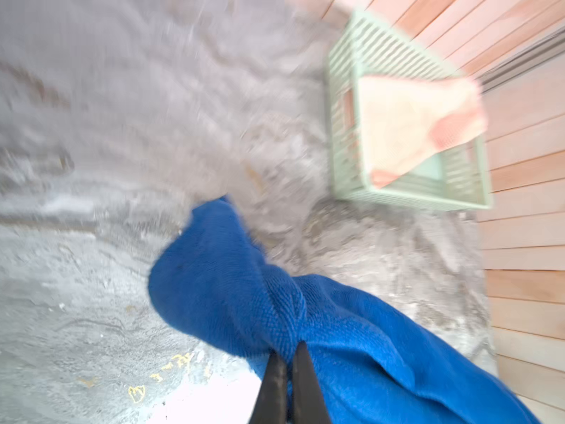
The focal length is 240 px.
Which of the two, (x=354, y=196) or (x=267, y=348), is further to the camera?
(x=354, y=196)

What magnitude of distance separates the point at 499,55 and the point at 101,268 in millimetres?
845

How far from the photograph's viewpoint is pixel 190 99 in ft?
0.97

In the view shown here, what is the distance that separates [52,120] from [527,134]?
865 millimetres

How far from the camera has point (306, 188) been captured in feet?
1.16

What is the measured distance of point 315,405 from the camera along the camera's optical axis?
6.2 centimetres

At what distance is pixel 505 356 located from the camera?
573 mm

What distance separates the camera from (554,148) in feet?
1.68

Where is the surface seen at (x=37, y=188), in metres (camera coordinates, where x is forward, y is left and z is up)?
(0.219, 0.218, 0.019)

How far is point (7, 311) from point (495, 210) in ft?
2.88

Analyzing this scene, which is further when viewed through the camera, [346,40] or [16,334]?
[346,40]

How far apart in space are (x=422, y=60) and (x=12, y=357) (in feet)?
2.10

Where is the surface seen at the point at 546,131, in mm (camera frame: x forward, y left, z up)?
(523, -598, 170)

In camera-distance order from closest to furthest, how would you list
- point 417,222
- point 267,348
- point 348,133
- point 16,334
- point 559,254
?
point 267,348 → point 16,334 → point 348,133 → point 417,222 → point 559,254

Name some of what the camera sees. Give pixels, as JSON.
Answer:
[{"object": "blue cloth", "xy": [250, 294]}]

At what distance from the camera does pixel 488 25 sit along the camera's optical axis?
18.61 inches

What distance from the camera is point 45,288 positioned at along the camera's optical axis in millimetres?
210

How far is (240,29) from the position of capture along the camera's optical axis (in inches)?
13.44
